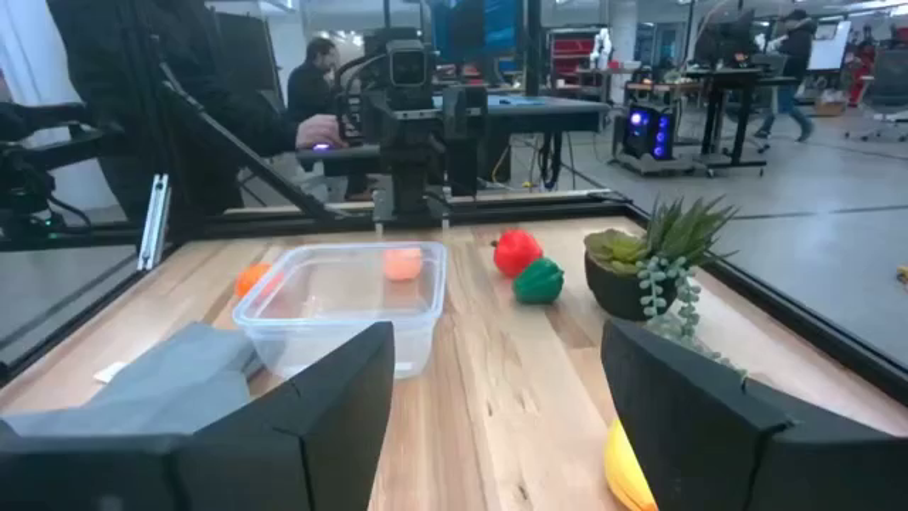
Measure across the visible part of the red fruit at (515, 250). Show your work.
Actual span ≈ 5.5 cm
Edge pixels: (496, 266), (531, 237)
Apparent span = sqrt((531 - 496)^2 + (266 - 237)^2) = 45 px
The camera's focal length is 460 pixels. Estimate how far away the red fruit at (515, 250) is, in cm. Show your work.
Depth = focal length * actual span / apparent span = 460 * 5.5 / 45 = 56.2 cm
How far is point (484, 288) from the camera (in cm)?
54.7
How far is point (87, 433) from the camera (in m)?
0.29
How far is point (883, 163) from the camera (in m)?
4.54
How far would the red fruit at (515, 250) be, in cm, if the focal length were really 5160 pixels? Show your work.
Depth = focal length * actual span / apparent span = 5160 * 5.5 / 45 = 630.7 cm
